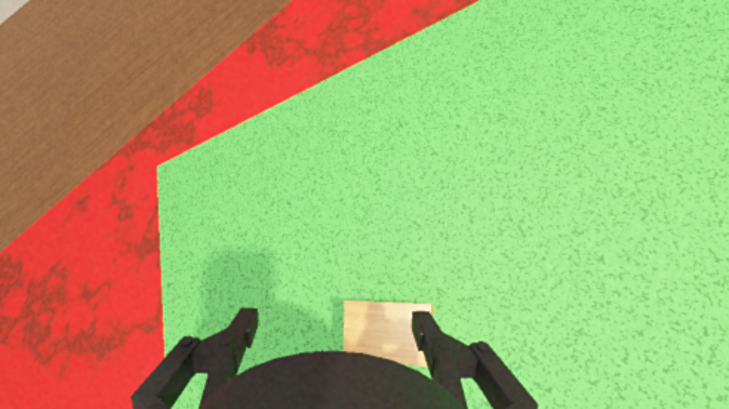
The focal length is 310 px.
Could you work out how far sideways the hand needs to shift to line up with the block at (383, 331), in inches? 1.2 right
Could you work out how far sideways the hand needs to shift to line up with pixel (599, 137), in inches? 8.0 right
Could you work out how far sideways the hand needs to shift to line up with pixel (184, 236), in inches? 6.3 left
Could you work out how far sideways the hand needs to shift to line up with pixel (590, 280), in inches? 6.7 right
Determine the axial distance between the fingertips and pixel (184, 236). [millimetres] 173
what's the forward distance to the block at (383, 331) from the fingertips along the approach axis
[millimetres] 44
